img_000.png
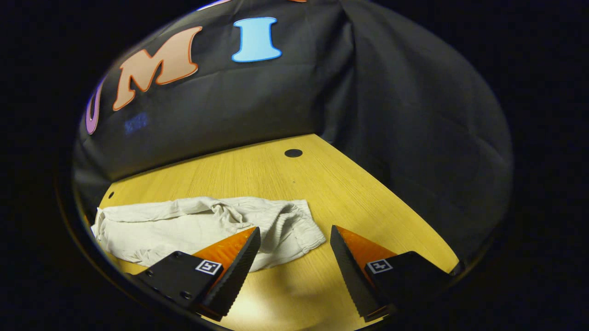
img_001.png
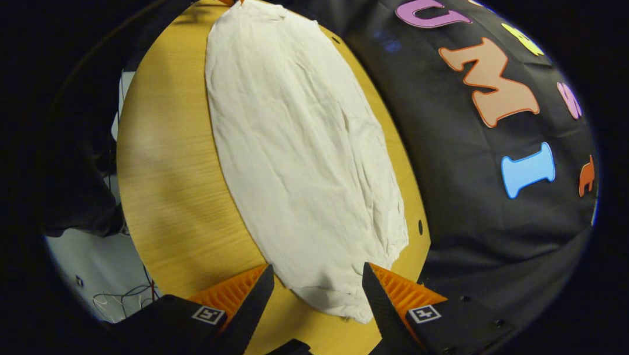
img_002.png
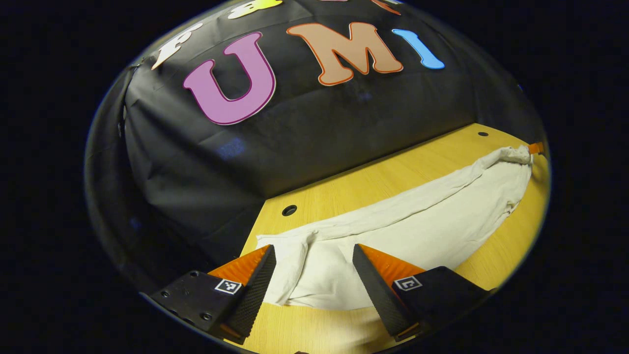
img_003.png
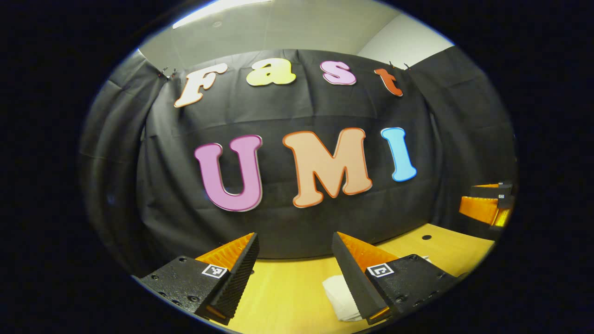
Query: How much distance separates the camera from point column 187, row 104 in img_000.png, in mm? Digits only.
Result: 319
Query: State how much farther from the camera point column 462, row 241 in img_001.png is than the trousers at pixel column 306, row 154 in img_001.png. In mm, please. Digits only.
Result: 334
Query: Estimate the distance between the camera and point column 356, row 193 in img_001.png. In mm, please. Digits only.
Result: 241
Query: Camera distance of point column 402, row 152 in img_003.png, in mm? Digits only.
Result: 588
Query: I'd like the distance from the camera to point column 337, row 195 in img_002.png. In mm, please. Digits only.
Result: 455
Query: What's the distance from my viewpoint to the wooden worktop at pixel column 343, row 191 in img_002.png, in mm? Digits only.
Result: 456
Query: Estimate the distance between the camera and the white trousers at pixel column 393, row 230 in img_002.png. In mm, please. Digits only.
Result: 244
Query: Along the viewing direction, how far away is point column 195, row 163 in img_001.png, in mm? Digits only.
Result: 120
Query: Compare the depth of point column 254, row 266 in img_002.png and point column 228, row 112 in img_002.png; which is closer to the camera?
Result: point column 254, row 266 in img_002.png
